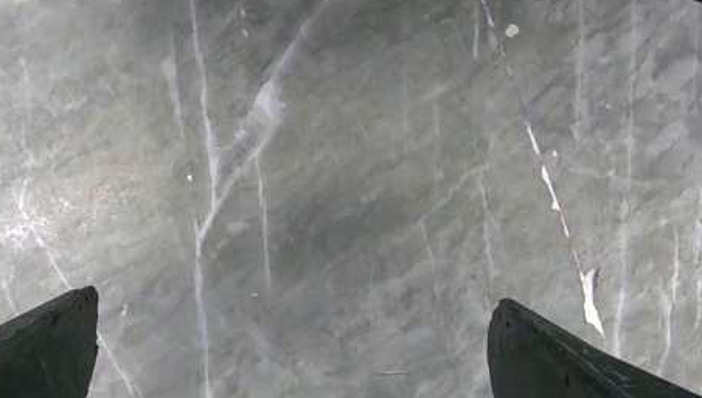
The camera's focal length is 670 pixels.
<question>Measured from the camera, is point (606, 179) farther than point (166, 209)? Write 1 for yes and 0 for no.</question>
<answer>1</answer>
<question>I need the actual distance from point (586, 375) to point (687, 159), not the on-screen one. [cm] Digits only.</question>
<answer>28.2</answer>
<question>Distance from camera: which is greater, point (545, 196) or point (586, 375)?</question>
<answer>point (545, 196)</answer>
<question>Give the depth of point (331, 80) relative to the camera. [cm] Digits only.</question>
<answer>30.2</answer>
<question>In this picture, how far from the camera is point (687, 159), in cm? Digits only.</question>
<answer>34.3</answer>
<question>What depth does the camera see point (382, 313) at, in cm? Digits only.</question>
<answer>30.5</answer>
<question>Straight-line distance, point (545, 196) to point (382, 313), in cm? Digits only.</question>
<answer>9.7</answer>
